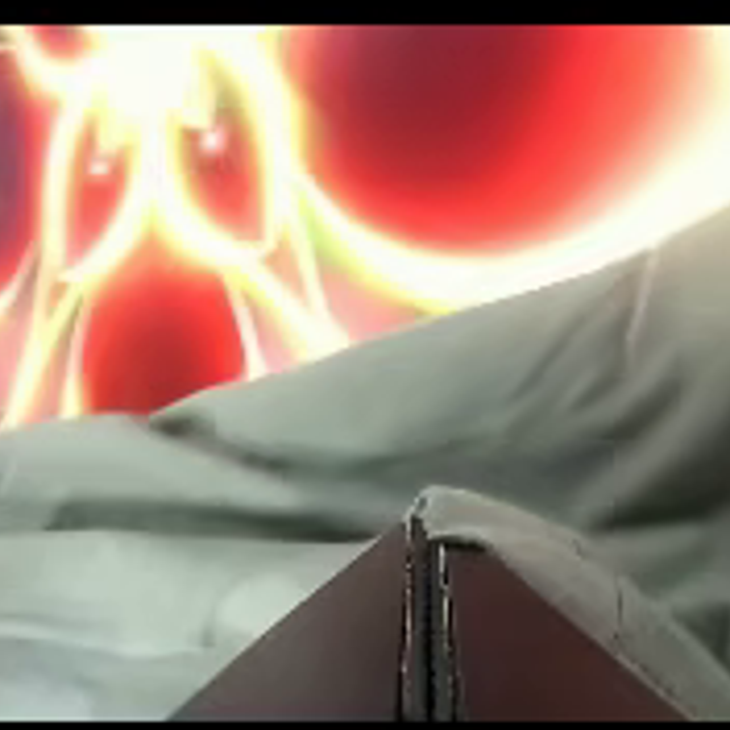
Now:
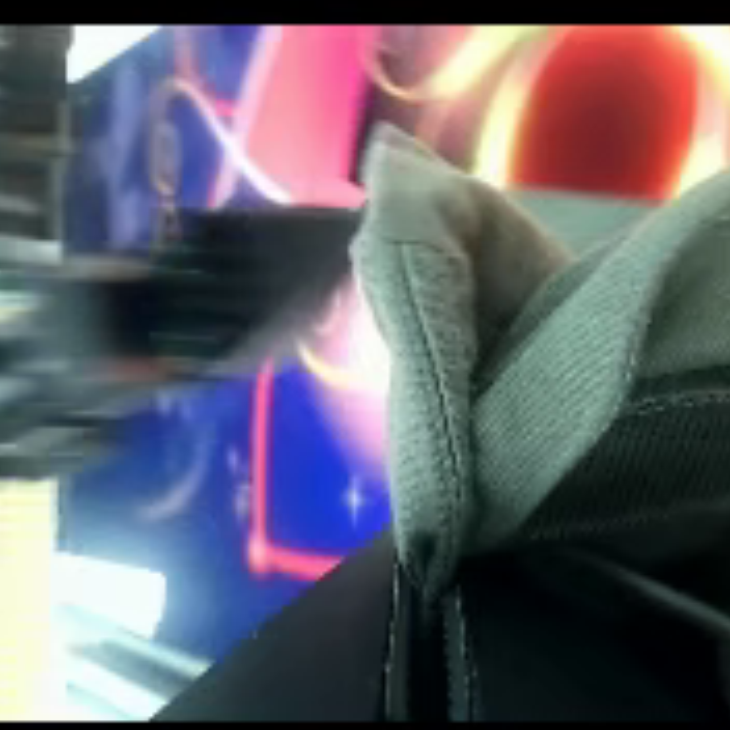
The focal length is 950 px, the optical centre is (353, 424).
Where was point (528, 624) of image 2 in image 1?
on the gripper
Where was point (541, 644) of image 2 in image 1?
on the gripper
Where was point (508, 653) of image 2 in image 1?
on the gripper
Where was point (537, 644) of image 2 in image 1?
on the gripper
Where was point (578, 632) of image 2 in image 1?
on the gripper
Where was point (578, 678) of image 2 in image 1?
on the gripper
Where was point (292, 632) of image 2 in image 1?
on the gripper
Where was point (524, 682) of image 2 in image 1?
on the gripper
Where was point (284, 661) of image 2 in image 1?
on the gripper
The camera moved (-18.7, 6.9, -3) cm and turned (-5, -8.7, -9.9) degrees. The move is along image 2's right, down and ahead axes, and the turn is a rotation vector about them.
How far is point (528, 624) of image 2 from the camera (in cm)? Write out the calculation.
In image 1: it moves with the camera, so can't triangulate
Depth ≈ 12.5 cm
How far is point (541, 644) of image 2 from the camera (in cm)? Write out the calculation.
In image 1: it moves with the camera, so can't triangulate
Depth ≈ 12.0 cm
